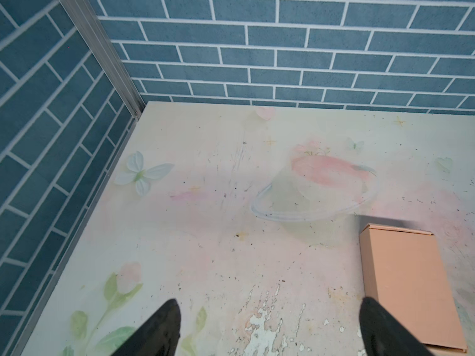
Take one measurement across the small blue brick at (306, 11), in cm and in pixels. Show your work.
Actual span ≈ 11.9 cm
Edge pixels: (279, 11), (342, 13)
Span in pixels = √((342 − 279)² + (13 − 11)²) = 63 px
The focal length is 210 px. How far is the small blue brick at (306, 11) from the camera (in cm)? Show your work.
Depth = focal length × actual span ÷ span in pixels = 210 × 11.9 ÷ 63 = 39.7 cm
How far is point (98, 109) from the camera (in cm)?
48.2
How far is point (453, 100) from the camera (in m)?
0.53
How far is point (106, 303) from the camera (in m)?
0.33
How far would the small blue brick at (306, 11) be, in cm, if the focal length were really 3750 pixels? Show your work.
Depth = focal length × actual span ÷ span in pixels = 3750 × 11.9 ÷ 63 = 708.3 cm
